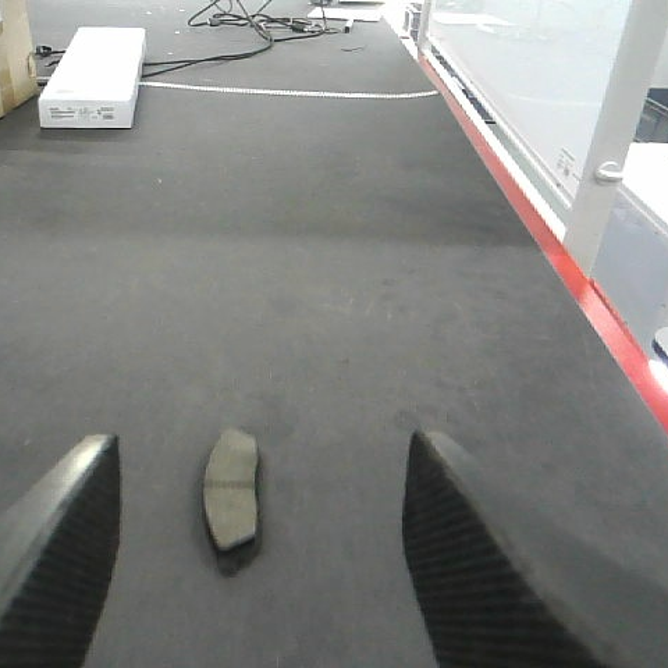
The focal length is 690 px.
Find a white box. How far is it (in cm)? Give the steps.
Pixel: (91, 91)
Edge pixels: (51, 76), (139, 79)
Size in pixels = sqrt((139 - 51)^2 + (79 - 76)^2) = 88 px
Physical size: about 14.2 cm
Distance from the camera = focal length * physical size / size in pixels = 690 * 14.2 / 88 = 111.3 cm
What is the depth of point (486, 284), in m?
0.693
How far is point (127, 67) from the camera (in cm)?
120.7
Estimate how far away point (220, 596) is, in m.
0.382
